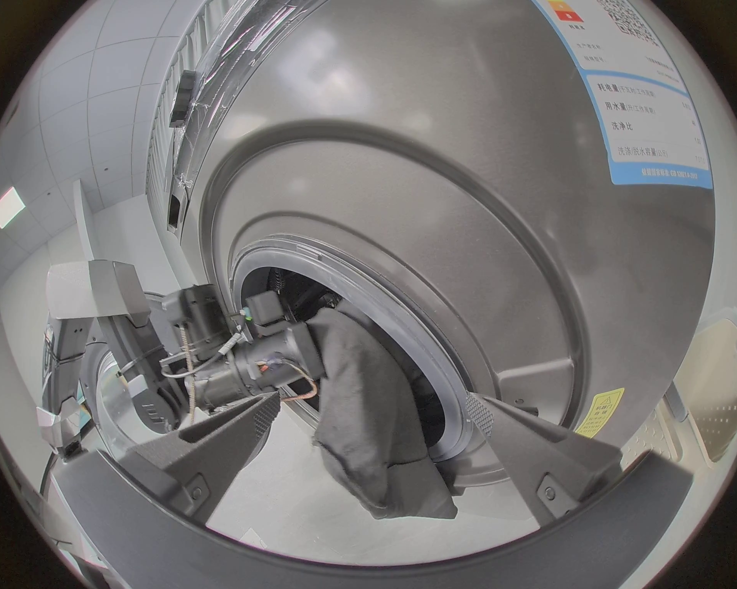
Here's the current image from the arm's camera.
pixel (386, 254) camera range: 0.099 m
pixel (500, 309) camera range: 0.079 m
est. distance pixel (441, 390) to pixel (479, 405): 0.037 m
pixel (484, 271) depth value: 0.074 m
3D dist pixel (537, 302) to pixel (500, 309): 0.017 m
